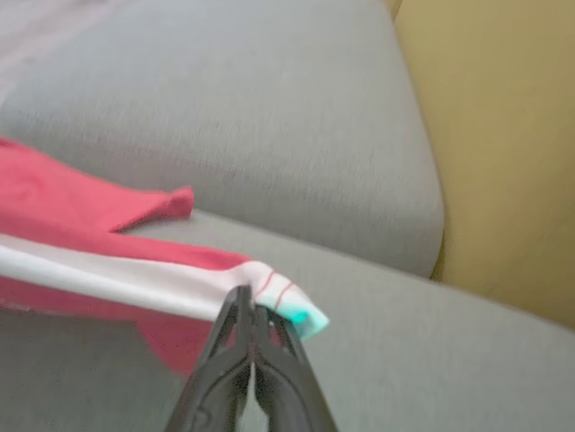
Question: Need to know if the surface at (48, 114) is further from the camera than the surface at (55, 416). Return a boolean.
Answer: true

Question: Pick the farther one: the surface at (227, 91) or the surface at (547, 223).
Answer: the surface at (227, 91)

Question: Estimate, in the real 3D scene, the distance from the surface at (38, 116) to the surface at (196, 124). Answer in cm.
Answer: approx. 17.3 cm

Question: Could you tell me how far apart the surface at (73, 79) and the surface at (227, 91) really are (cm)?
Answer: approx. 17.9 cm

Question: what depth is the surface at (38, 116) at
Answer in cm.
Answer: approx. 42.7 cm

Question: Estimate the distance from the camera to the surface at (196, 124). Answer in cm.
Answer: approx. 45.6 cm

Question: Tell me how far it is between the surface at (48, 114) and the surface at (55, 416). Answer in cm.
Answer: approx. 36.9 cm

